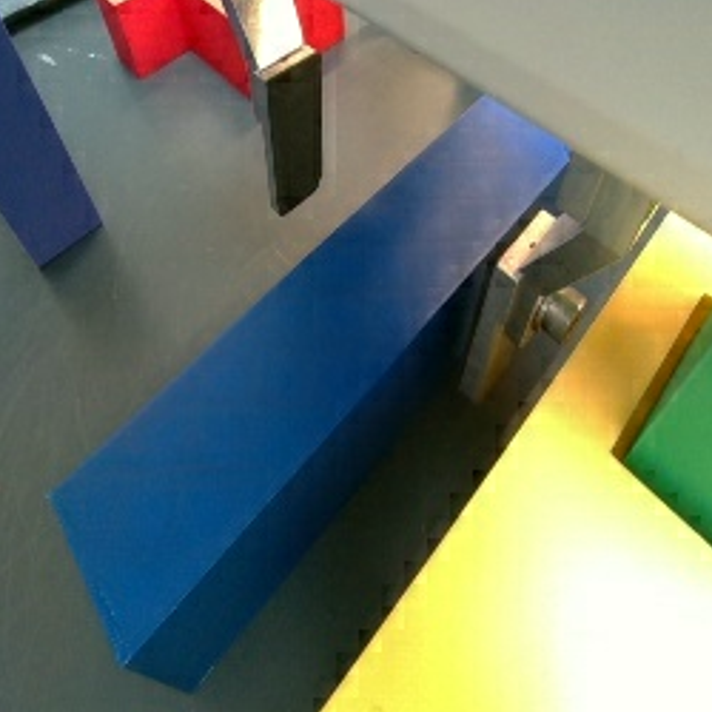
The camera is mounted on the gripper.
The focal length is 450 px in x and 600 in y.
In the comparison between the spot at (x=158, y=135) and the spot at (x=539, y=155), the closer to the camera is the spot at (x=539, y=155).
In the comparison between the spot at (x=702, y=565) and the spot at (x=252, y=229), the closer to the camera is the spot at (x=702, y=565).
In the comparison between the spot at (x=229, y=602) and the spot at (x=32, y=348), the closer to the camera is the spot at (x=229, y=602).
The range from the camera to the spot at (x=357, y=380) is 4.3 inches.
